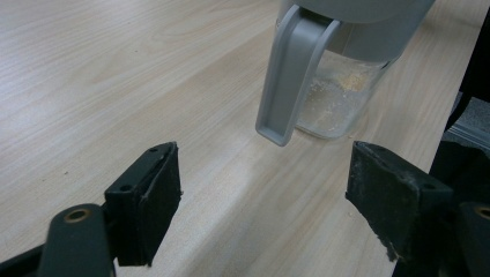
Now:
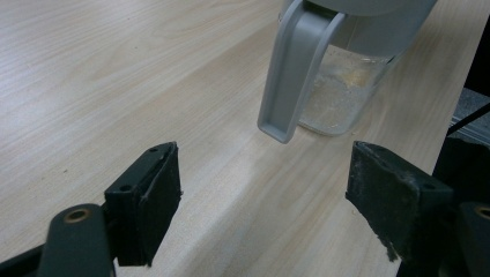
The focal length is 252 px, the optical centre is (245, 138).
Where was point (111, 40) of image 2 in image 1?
[112, 44]
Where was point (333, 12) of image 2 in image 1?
[328, 19]
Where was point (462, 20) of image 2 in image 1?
[457, 25]
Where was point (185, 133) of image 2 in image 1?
[184, 136]
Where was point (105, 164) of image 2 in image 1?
[105, 166]
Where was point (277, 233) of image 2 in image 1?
[275, 235]
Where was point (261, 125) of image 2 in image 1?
[259, 128]
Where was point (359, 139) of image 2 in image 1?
[358, 140]
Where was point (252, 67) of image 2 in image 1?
[251, 71]
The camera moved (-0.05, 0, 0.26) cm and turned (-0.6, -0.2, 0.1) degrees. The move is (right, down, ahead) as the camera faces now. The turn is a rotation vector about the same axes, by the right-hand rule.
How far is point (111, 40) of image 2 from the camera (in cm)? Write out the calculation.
Same point in image 1: (112, 44)
Lens distortion: small
Without the rotation = (112, 44) rotated by (0.6, 0.2, -0.1) degrees = (112, 41)
Disparity in x = 112 - 111 = 1 px, too small to triangulate
Depth by eye ~ 23.0 cm
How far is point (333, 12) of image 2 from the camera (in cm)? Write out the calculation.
Same point in image 1: (328, 19)
Lens distortion: small
Without the rotation = (328, 19) rotated by (0.6, 0.2, -0.1) degrees = (329, 15)
Disparity in x = 329 - 333 = -4 px, too small to triangulate
Depth by eye ~ 10.6 cm
